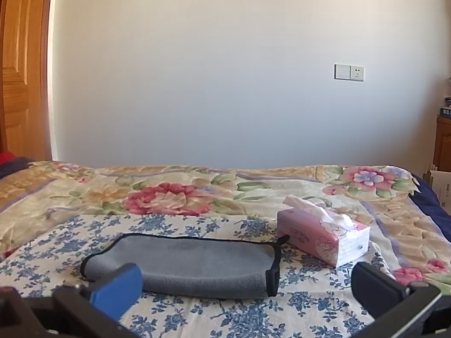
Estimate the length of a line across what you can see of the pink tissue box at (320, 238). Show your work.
Actual span: about 17.7 cm
Opposite edges: (277, 229), (367, 249)
Apparent span = sqrt((367 - 277)^2 + (249 - 229)^2) = 92 px
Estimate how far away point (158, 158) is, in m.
1.96
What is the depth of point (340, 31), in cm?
164.0
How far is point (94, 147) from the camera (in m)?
1.98
